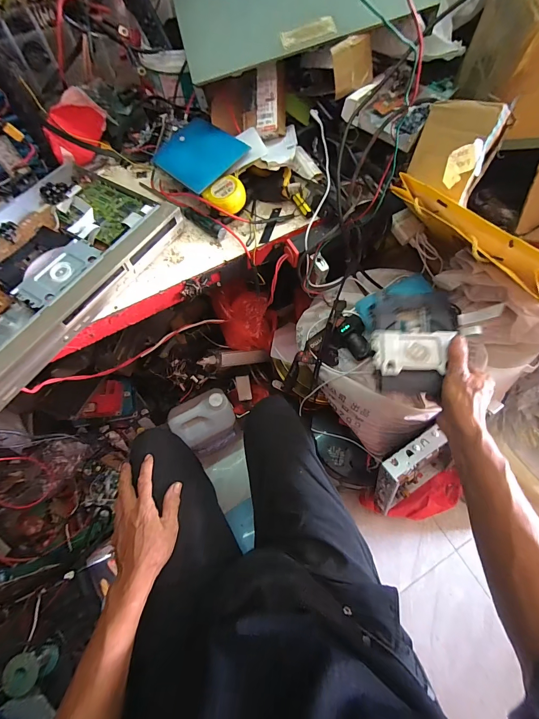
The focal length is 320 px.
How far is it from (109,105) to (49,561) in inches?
38.79

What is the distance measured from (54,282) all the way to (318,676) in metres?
0.59

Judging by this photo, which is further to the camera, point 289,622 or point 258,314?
point 258,314

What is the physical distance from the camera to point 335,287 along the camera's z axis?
0.69 metres

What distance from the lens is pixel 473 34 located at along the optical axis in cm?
56.4

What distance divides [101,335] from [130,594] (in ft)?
1.28

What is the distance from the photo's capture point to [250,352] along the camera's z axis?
0.88 m

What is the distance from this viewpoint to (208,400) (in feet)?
2.82

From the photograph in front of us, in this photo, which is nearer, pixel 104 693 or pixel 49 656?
pixel 104 693

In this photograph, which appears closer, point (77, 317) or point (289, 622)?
point (289, 622)

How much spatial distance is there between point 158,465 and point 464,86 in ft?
2.90

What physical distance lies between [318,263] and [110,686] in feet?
2.23

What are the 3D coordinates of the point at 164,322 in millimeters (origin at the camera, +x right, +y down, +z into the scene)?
(-290, -103, 885)

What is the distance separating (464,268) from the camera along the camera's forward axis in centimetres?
58.0

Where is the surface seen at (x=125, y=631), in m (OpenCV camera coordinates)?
(-0.185, 0.349, 0.413)

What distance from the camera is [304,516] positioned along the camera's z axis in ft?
1.66

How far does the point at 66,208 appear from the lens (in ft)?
1.89

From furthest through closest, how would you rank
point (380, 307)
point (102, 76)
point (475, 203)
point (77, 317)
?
point (475, 203), point (102, 76), point (380, 307), point (77, 317)

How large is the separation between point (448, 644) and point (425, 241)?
1.02 m

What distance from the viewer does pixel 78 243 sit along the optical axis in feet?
1.73

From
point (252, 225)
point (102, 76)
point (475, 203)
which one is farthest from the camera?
point (475, 203)

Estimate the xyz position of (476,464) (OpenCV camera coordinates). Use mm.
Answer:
(274, 139, 423)

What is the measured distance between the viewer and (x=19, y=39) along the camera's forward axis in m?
0.57
